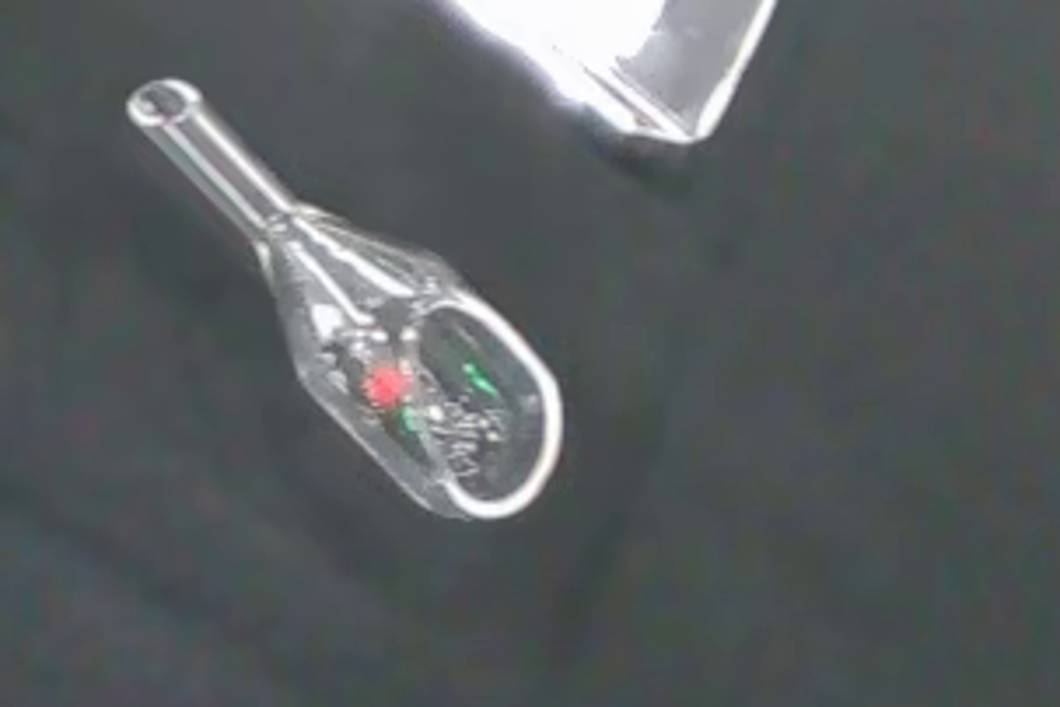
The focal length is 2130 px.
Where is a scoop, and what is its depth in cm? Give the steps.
Pixel: (379, 337)
Edge pixels: (138, 89), (541, 492)
Size in the image = sqrt((541 - 138)**2 + (492 - 89)**2) = 570 px
Real size ~ 10.9 cm
Distance = focal length * real size / size in the image = 2130 * 10.9 / 570 = 40.7 cm
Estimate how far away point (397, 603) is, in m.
0.409
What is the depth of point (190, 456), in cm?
39.7
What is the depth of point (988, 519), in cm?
47.8
